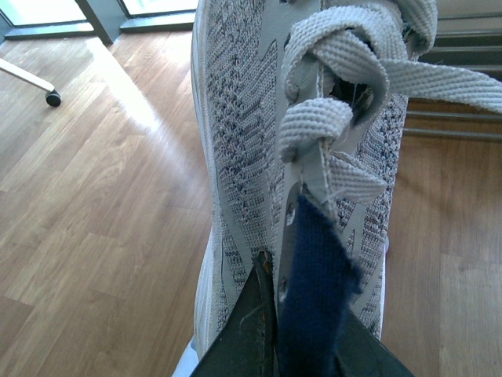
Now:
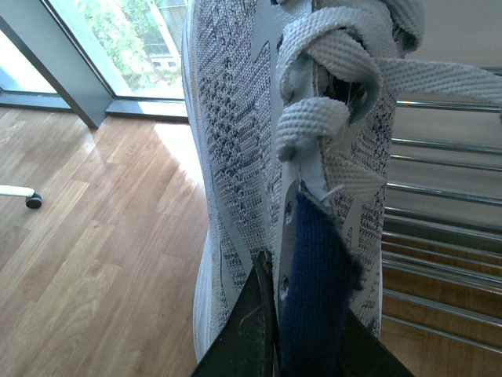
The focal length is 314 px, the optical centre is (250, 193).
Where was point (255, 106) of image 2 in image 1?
moved
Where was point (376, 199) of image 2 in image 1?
on the gripper
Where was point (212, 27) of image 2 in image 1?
moved
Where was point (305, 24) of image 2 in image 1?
moved
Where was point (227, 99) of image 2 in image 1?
moved
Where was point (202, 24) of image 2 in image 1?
moved
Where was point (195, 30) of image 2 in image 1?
moved
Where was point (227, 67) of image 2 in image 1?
moved
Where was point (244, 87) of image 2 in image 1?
moved
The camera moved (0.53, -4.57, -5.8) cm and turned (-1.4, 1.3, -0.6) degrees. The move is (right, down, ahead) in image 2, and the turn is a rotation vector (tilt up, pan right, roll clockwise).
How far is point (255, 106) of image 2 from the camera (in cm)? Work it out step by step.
Match in image 1: it moved, so can't triangulate
Estimated depth ≈ 9.8 cm
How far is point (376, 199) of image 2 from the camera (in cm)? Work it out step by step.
Match in image 1: it moves with the camera, so can't triangulate
Estimated depth ≈ 10.1 cm
